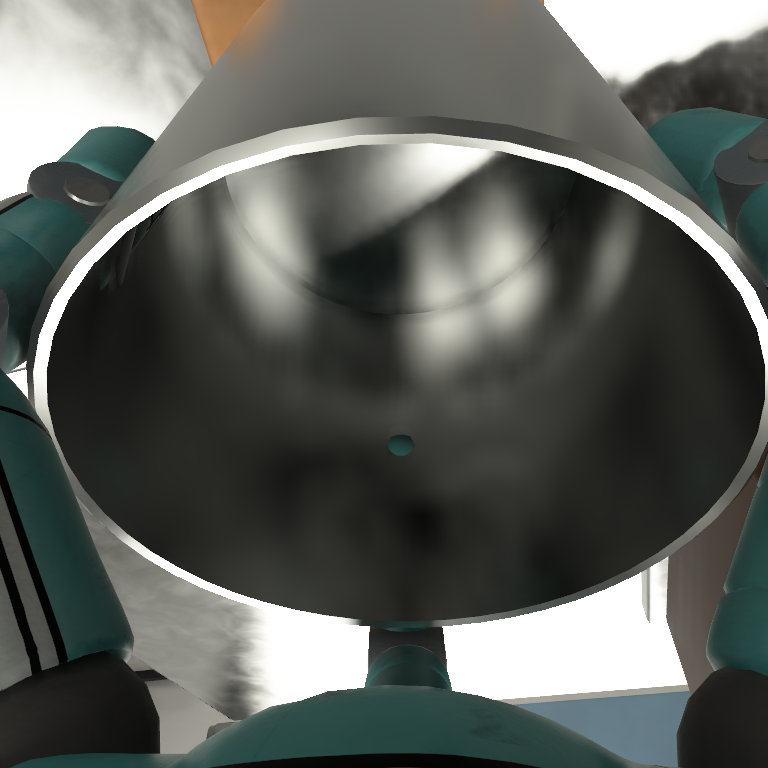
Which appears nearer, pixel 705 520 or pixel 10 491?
pixel 10 491

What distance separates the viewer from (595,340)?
0.145m

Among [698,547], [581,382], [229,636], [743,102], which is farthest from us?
[229,636]

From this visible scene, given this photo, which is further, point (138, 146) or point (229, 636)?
point (229, 636)

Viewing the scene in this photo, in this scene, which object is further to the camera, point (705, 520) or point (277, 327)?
point (277, 327)

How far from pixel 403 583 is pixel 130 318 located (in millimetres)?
83

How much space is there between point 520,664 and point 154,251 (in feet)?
3.361

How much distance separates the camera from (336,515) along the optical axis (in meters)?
0.146

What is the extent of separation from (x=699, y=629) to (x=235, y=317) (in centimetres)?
58.3

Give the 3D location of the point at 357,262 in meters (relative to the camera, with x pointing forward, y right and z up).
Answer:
(0.195, -0.009, 0.041)

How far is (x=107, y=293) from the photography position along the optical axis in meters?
0.097

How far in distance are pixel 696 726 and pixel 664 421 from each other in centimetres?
7.3

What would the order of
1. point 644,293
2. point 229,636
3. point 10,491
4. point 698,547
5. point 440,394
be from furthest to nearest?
point 229,636, point 698,547, point 440,394, point 644,293, point 10,491

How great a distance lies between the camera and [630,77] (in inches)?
13.56

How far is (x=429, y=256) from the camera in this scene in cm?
19.3

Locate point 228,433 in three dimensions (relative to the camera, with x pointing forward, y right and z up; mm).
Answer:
(142, -38, -12)

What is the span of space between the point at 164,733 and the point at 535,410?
382.9 centimetres

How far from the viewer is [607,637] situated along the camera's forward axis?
2.924 ft

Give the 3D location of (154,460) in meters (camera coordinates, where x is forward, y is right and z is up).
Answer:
(0.117, -0.046, -0.015)

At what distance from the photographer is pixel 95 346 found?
9.7 centimetres

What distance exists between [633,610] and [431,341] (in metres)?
0.790

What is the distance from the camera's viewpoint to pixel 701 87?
0.347m

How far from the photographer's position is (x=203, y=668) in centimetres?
101.7
